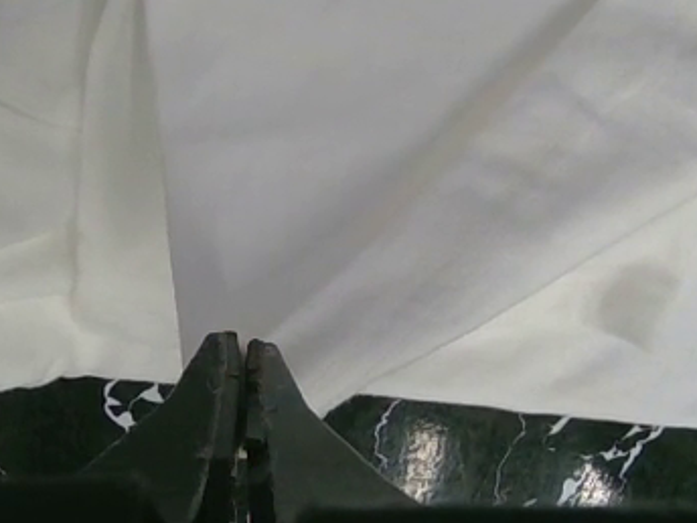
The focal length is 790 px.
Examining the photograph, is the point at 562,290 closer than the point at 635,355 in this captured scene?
Yes

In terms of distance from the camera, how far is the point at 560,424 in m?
0.30

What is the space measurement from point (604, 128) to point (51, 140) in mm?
148

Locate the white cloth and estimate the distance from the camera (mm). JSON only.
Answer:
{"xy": [416, 65], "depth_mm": 211}

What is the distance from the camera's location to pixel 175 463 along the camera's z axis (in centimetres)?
8.4

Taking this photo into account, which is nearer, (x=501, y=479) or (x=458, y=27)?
(x=458, y=27)

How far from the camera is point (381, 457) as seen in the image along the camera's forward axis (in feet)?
0.93

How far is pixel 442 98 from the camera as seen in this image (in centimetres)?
21.6

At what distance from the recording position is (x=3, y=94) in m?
0.17

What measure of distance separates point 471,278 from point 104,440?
4.83 inches

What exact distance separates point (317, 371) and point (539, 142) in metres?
0.09

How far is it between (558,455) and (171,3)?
0.22 meters

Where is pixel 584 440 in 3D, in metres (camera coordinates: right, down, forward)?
(0.088, 0.068, 0.310)

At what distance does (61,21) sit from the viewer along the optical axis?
0.17m

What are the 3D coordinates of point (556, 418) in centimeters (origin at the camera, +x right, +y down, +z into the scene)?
(7.5, 5.7, 29.9)

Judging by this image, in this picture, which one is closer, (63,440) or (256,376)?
(256,376)

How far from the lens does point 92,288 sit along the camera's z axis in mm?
207

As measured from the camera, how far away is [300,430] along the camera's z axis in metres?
0.10
